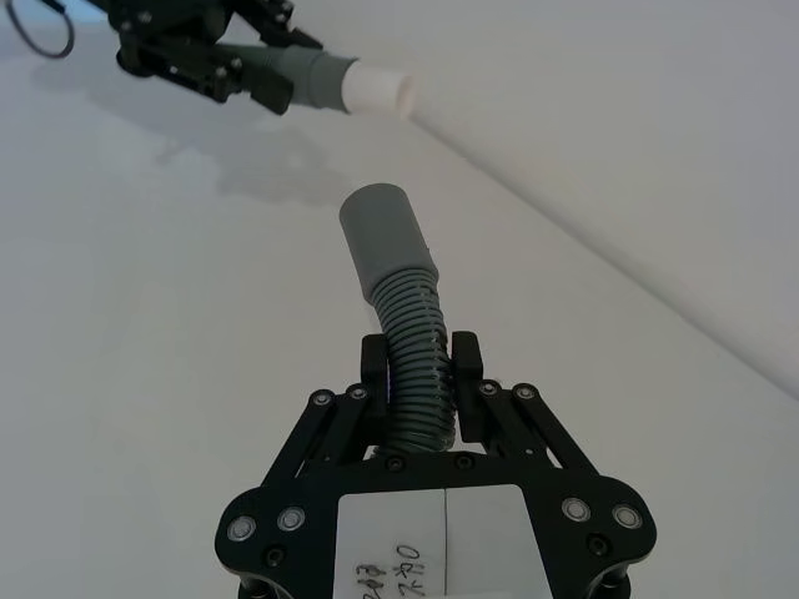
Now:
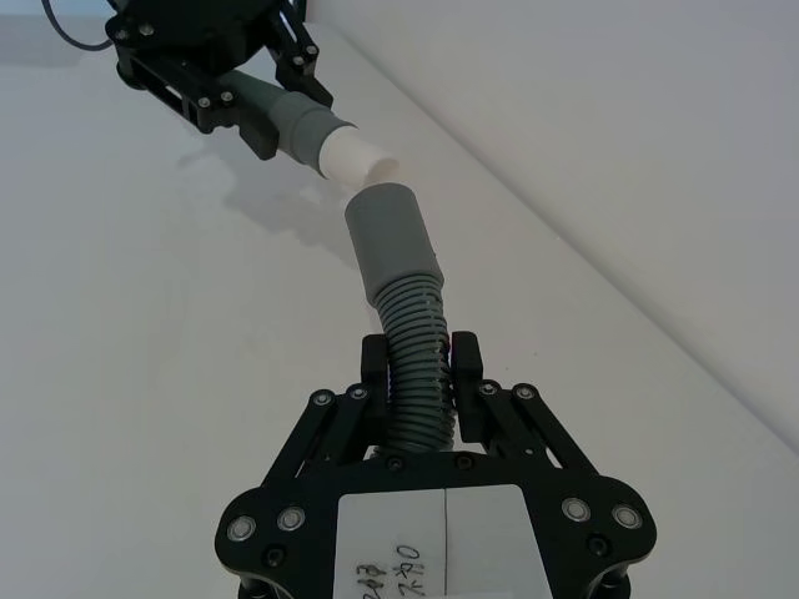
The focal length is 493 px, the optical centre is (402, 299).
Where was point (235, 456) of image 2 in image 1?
[184, 470]
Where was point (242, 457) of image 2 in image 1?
[193, 470]
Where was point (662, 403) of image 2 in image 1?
[638, 359]
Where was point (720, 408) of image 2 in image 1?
[698, 357]
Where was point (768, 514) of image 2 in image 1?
[757, 459]
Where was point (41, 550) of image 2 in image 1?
out of view
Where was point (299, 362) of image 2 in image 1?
[249, 361]
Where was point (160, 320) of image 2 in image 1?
[91, 333]
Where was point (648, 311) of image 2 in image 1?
[615, 267]
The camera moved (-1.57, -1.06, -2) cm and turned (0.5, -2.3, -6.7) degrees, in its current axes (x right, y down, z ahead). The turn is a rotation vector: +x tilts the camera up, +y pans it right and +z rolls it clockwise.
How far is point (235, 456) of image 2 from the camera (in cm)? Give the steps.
In image 1: (184, 470)
Lens distortion: small
Corrected for the turn = (184, 470) rotated by (-0.5, 2.3, 6.7) degrees = (188, 447)
Disparity in x = 188 - 235 = -47 px
Pixels from centre = 188 - 402 = -214 px
Depth = (focal length × move right - pixels from centre × move ahead) / disparity = (493 × (-1.57) - (-214) × (-2)) / (-47) = (-774.01 - 428) / (-47) = -1202.01 / (-47) = 25.6 cm
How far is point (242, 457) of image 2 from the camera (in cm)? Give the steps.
In image 1: (193, 470)
Lens distortion: small
Corrected for the turn = (193, 470) rotated by (-0.5, 2.3, 6.7) degrees = (197, 448)
Disparity in x = 197 - 242 = -45 px
Pixels from centre = 197 - 402 = -205 px
Depth = (focal length × move right - pixels from centre × move ahead) / disparity = (493 × (-1.57) - (-205) × (-2)) / (-45) = (-774.01 - 410) / (-45) = -1184.01 / (-45) = 26.3 cm
